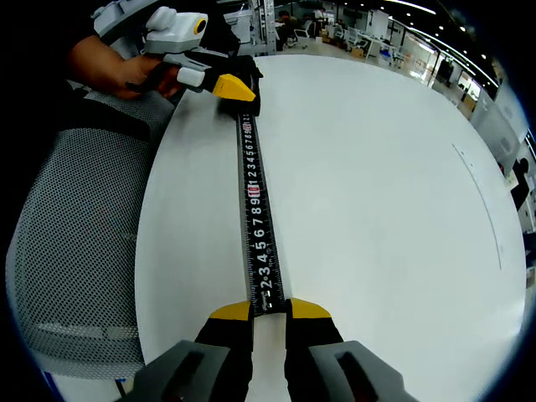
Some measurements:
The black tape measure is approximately 0.022 m in width.
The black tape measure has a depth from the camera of 0.108 m.
